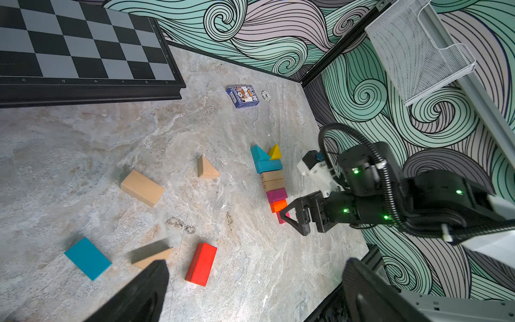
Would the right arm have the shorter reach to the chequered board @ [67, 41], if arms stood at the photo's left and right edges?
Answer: No
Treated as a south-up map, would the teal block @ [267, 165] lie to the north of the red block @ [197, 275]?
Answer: No
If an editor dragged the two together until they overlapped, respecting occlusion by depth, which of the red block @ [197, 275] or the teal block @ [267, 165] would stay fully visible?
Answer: The red block
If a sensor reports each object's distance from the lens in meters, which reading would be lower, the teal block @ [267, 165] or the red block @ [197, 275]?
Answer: The red block
